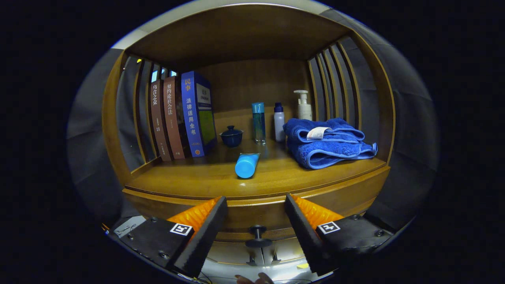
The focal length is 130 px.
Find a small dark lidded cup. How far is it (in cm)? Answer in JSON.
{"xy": [231, 136], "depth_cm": 36.9}
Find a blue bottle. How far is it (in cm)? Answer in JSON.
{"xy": [259, 122], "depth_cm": 39.2}
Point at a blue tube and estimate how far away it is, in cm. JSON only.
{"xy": [247, 165], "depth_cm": 19.1}
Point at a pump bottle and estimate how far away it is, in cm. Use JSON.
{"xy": [303, 105], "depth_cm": 38.3}
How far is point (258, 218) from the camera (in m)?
0.136
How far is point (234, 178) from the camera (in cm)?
19.9
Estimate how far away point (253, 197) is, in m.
0.148
